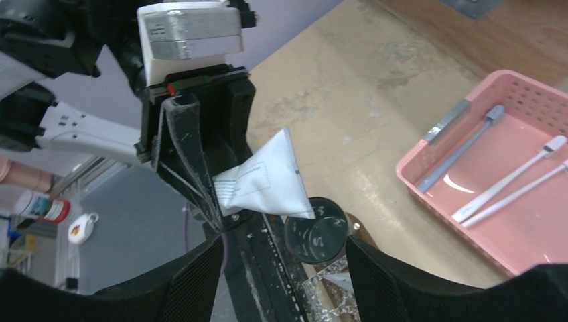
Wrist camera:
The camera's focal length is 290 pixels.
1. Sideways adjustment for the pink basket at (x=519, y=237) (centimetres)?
30.8 to the right
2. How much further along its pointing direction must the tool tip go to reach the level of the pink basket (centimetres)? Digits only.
12.8
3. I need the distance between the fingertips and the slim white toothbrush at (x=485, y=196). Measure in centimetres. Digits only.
38.4
